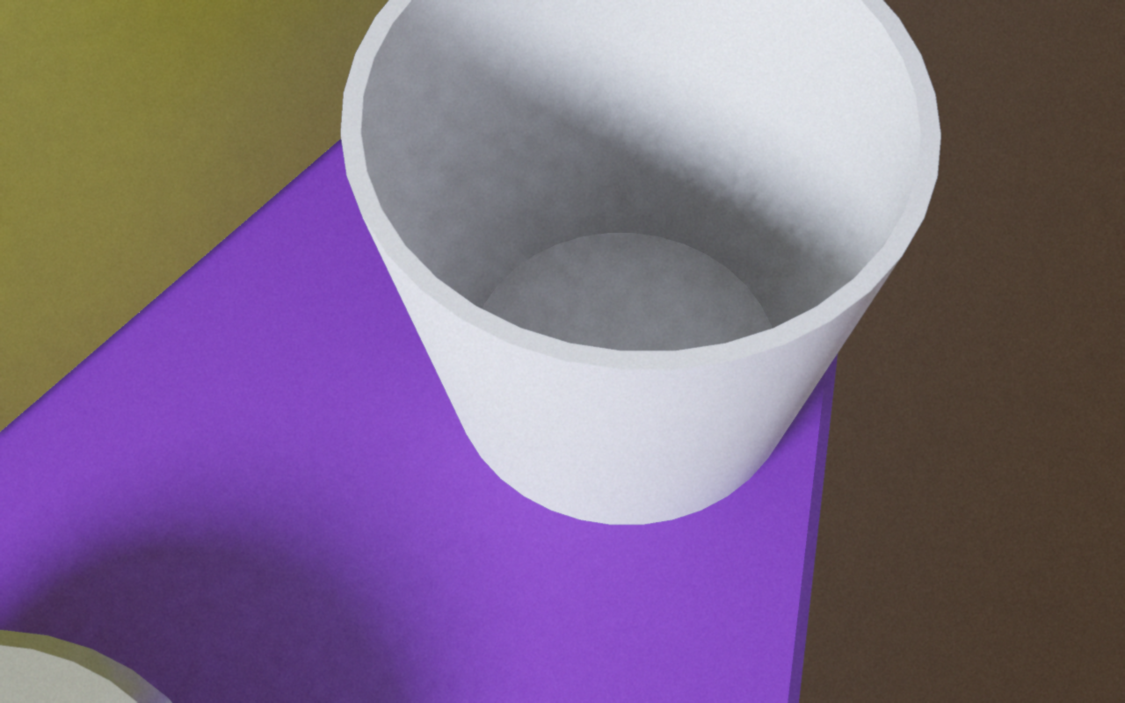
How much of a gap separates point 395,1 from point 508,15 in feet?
0.085

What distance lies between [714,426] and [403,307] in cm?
8.9

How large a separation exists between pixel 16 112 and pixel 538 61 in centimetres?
8.9

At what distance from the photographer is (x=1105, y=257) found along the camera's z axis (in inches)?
58.26

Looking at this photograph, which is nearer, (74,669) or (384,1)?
(74,669)

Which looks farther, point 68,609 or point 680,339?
point 680,339

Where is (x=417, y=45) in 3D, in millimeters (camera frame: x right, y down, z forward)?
(-23, -49, 303)

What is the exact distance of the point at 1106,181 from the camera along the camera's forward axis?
4.983 feet

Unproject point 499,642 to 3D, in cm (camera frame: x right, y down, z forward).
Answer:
(-1.1, 5.0, 32.2)

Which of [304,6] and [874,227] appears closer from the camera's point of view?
[874,227]

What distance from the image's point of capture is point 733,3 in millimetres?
317

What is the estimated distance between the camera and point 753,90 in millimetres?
327

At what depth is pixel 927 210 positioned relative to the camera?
1503 millimetres

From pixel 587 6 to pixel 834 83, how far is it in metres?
0.044

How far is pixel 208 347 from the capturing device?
353mm

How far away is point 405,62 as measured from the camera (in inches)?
11.89

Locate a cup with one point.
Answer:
(636, 222)

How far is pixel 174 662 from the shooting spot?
0.320 meters
